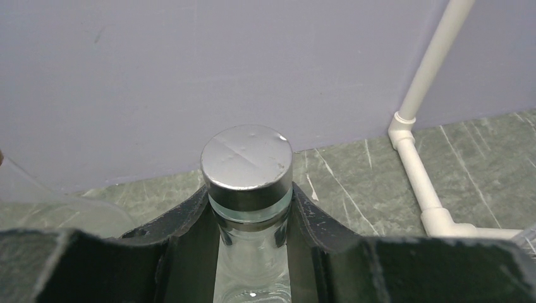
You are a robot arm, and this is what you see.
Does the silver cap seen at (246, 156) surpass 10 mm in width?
yes
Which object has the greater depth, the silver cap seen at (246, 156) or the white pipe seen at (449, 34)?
The white pipe, I'd say.
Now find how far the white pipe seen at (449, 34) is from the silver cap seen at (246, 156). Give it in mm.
Roughly 358 mm in a straight line.
